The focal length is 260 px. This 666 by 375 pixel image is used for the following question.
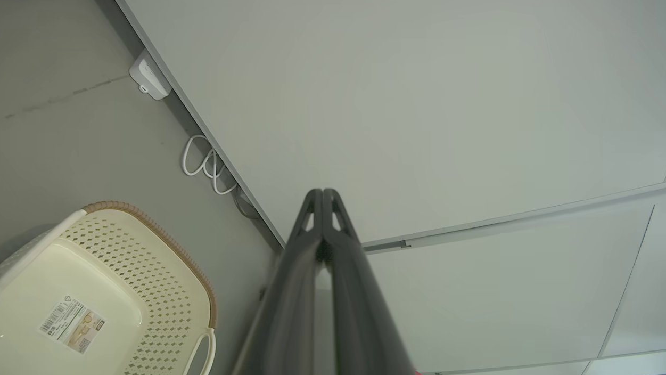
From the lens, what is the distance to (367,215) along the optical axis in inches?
33.15

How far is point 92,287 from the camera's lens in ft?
1.348

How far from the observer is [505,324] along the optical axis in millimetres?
1165

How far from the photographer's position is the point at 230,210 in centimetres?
82.4

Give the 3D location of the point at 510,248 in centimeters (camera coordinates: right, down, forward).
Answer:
(60.3, 20.7, 88.3)

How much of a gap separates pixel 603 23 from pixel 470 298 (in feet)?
3.205

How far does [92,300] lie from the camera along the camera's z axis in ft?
1.333

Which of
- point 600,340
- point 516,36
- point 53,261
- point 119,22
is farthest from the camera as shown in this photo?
point 600,340

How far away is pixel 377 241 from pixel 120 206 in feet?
2.427

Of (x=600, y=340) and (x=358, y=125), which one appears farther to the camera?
(x=600, y=340)

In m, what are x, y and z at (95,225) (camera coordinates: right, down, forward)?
(-0.352, 0.057, 0.370)

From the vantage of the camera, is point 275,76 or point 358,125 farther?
point 358,125

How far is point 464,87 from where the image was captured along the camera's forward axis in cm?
58.4

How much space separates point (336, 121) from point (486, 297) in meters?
0.955

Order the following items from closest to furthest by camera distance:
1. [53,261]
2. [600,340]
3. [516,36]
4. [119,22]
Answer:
[53,261], [516,36], [119,22], [600,340]

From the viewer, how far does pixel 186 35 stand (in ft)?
1.788

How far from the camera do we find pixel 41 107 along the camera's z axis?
0.398 metres

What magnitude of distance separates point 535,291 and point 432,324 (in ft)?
1.460

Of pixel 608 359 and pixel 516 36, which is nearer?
pixel 516 36

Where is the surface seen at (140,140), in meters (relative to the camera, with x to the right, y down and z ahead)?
(-0.437, -0.106, 0.571)

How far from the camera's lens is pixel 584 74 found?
0.550 metres

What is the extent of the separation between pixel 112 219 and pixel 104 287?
0.155 metres

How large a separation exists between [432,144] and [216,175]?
2.049 feet
